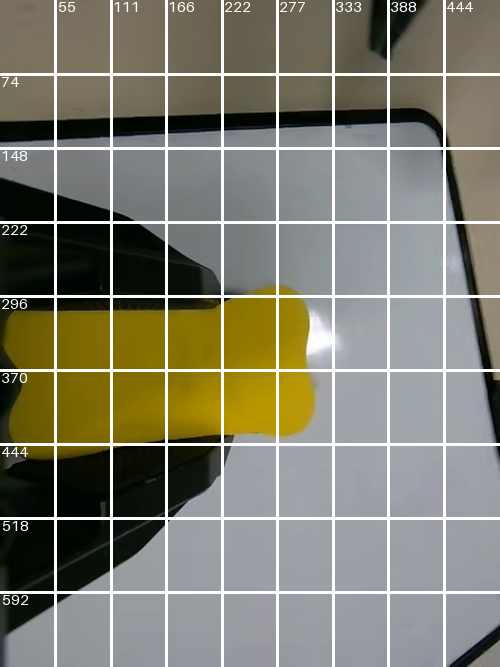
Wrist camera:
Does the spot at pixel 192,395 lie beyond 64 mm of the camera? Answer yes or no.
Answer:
Yes
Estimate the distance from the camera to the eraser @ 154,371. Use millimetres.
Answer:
84
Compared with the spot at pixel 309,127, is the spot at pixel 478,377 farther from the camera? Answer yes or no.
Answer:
Yes
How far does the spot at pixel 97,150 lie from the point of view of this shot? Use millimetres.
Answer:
100
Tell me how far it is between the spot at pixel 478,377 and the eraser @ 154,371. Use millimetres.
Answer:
120
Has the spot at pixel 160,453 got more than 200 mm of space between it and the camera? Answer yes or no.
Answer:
No
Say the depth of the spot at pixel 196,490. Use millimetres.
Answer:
77
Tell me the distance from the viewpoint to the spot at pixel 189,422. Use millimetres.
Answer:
86
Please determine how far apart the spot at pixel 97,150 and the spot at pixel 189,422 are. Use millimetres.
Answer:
69
